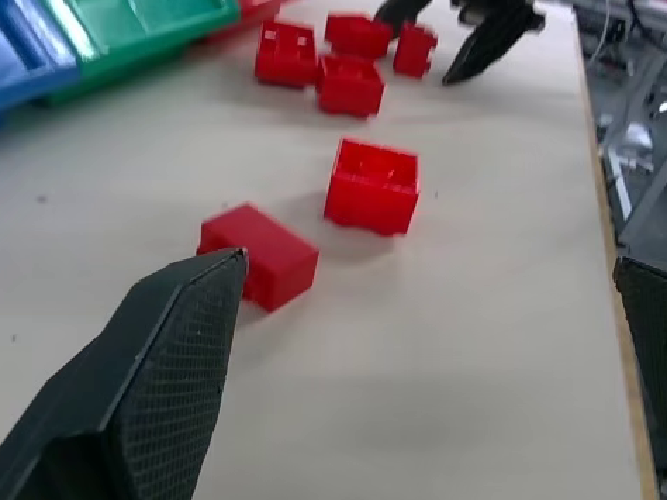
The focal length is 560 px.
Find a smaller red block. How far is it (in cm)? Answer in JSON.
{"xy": [287, 51], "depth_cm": 30.3}
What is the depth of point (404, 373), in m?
0.158
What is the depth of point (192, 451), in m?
0.075
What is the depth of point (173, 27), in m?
0.257
